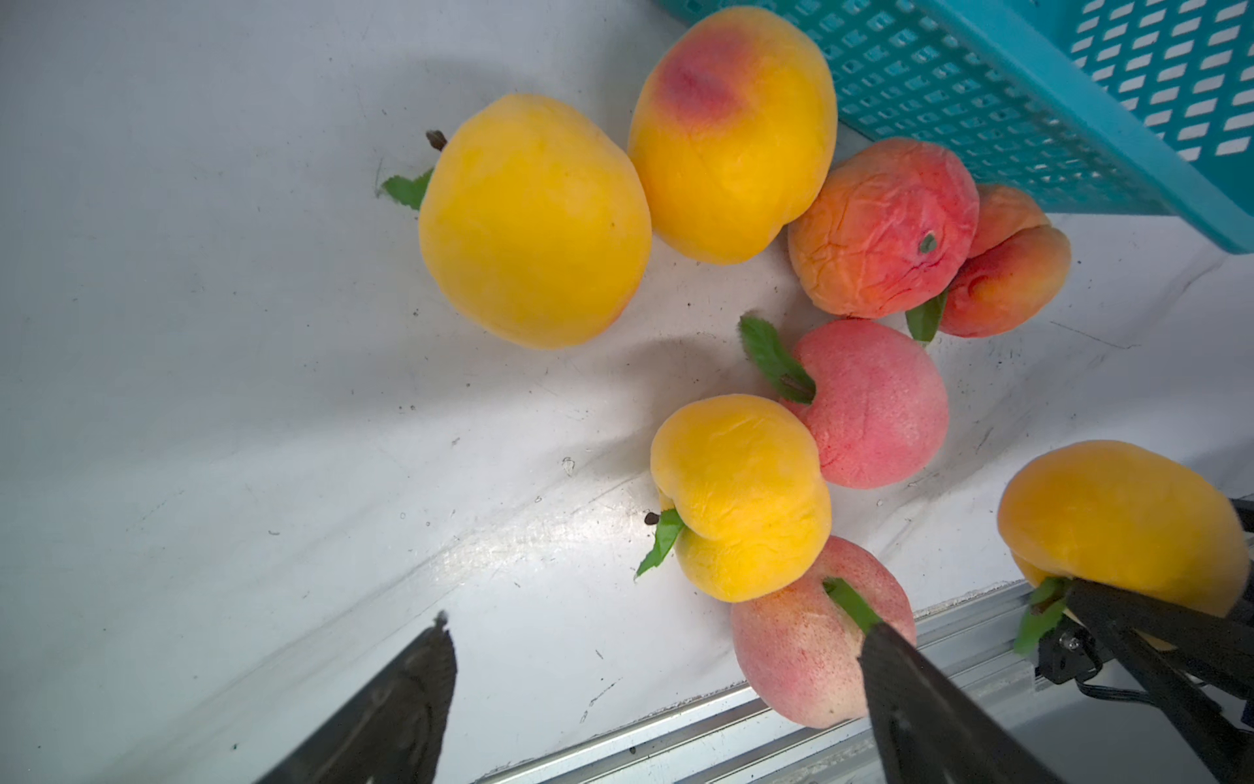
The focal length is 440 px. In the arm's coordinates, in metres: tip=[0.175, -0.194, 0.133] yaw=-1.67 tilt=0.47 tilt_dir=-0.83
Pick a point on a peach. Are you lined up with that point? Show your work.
Peach: pixel (799, 638)
Going straight down, the gripper lands at: (560, 476)
Offset right in the image ~ 0.085 m
Offset up in the image ~ -0.052 m
Image right, in the arm's axes = (cos(yaw), sin(yaw)) = (cos(-1.67), sin(-1.67)) = (-0.099, -0.995)
Image up, in the arm's axes = (-sin(yaw), cos(yaw)) = (0.995, -0.099)
Move = offset right * image right + offset up * image up = 0.085 * (-0.099, -0.995) + (-0.052) * (0.995, -0.099) = (-0.060, -0.079) m
New position = tip + move = (0.175, -0.194) + (-0.060, -0.079) = (0.115, -0.273) m
Length of the move = sqrt((-0.060)**2 + (-0.079)**2) = 0.099 m
Lined up (within 0.02 m)? 0.099 >= 0.02, so no
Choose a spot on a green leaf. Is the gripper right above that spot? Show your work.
Green leaf: pixel (777, 363)
Going straight down, the gripper lands at: (560, 476)
Offset right in the image ~ 0.102 m
Offset up in the image ~ 0.048 m
Image right, in the arm's axes = (cos(yaw), sin(yaw)) = (cos(-1.67), sin(-1.67)) = (-0.099, -0.995)
Image up, in the arm's axes = (-sin(yaw), cos(yaw)) = (0.995, -0.099)
Move = offset right * image right + offset up * image up = 0.102 * (-0.099, -0.995) + 0.048 * (0.995, -0.099) = (0.038, -0.106) m
New position = tip + move = (0.175, -0.194) + (0.038, -0.106) = (0.213, -0.300) m
Length of the move = sqrt(0.038**2 + (-0.106)**2) = 0.113 m
Lined up (within 0.02 m)? 0.113 >= 0.02, so no
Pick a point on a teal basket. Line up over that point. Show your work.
Teal basket: pixel (1091, 102)
Going straight down, the gripper lands at: (560, 476)
Offset right in the image ~ 0.150 m
Offset up in the image ~ 0.128 m
Image right, in the arm's axes = (cos(yaw), sin(yaw)) = (cos(-1.67), sin(-1.67)) = (-0.099, -0.995)
Image up, in the arm's axes = (-sin(yaw), cos(yaw)) = (0.995, -0.099)
Move = offset right * image right + offset up * image up = 0.150 * (-0.099, -0.995) + 0.128 * (0.995, -0.099) = (0.113, -0.162) m
New position = tip + move = (0.175, -0.194) + (0.113, -0.162) = (0.288, -0.356) m
Length of the move = sqrt(0.113**2 + (-0.162)**2) = 0.198 m
Lined up before the move (within 0.02 m)? 0.198 >= 0.02, so no
